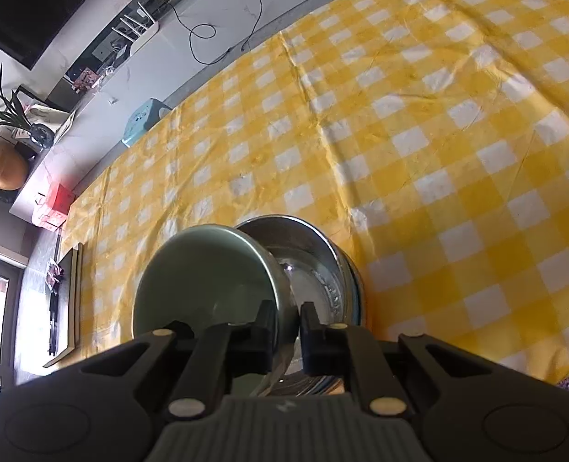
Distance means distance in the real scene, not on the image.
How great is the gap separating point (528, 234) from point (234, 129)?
0.366 meters

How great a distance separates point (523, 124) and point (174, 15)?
146.3 cm

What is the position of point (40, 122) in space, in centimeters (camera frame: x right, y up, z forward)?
(-140.1, 61.6, 152.8)

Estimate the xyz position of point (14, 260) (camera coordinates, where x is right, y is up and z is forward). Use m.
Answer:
(-1.962, -0.221, 1.915)

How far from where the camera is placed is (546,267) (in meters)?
0.189

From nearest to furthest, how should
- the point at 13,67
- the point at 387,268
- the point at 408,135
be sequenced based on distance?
the point at 387,268
the point at 408,135
the point at 13,67

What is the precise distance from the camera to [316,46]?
1.387 ft

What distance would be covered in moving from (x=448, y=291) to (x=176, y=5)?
161.5cm

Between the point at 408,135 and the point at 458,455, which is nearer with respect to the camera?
the point at 458,455

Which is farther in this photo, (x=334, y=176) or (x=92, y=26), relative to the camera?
(x=92, y=26)

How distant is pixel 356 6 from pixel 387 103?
0.729ft

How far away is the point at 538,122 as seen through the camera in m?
0.225

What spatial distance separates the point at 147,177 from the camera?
0.520 metres

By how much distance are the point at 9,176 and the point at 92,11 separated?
3.798 ft

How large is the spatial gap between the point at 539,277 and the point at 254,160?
315 millimetres

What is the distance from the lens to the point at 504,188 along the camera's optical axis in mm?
228

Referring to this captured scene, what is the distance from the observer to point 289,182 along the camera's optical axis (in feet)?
1.150

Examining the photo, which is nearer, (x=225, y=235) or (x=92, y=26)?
(x=225, y=235)

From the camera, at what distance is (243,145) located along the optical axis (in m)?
0.415

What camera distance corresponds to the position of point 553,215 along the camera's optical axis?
198 mm

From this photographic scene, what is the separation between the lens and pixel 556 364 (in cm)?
16.1

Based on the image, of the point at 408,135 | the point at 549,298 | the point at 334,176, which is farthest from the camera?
the point at 334,176

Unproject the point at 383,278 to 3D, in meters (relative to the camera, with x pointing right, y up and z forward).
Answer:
(0.077, -0.037, 0.257)
